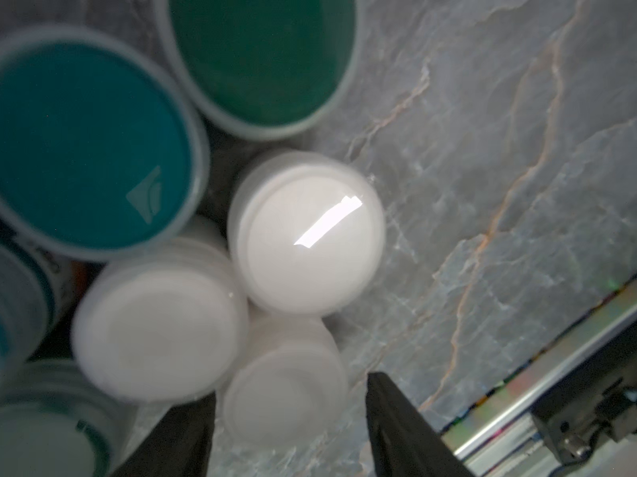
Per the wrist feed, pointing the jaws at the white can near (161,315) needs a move up.
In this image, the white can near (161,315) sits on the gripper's left.
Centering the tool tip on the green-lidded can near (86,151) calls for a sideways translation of 1.2 inches left.
